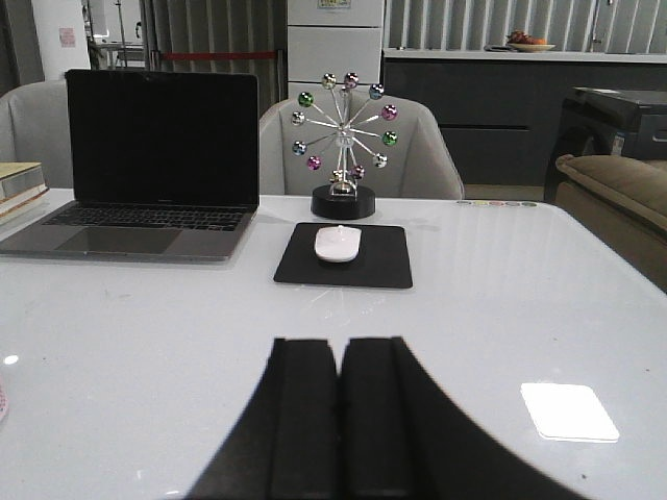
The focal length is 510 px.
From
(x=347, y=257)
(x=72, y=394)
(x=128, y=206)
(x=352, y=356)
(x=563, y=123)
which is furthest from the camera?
(x=563, y=123)

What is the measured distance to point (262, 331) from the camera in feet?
1.645

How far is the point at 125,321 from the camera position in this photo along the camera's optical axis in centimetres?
51.5

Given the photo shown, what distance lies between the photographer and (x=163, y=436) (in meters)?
0.370

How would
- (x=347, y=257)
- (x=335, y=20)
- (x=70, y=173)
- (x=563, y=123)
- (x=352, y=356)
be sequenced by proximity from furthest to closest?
(x=335, y=20) > (x=563, y=123) > (x=70, y=173) > (x=347, y=257) > (x=352, y=356)

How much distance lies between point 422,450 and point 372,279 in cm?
52.8

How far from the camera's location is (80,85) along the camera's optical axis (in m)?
0.801

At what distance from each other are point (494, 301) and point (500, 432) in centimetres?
20.8

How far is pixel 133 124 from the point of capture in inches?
31.91

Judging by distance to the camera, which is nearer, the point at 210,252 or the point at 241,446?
the point at 241,446

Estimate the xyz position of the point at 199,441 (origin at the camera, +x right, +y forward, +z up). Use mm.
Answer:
(-92, 366, -144)

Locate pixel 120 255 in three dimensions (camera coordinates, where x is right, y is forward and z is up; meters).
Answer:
(-0.263, 0.648, -0.022)

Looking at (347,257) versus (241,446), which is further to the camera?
(347,257)

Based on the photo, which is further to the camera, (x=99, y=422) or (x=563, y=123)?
(x=563, y=123)

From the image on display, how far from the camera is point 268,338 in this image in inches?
19.37

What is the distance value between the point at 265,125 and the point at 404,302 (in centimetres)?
58.6

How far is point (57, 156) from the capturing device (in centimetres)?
120.0

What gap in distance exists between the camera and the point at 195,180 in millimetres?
825

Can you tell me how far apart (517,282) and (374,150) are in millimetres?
511

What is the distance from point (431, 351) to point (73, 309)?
0.365 m

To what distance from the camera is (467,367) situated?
453 millimetres

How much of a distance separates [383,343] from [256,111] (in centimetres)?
73.0

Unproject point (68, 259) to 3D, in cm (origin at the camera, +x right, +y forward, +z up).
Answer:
(-32.6, 64.5, -2.7)
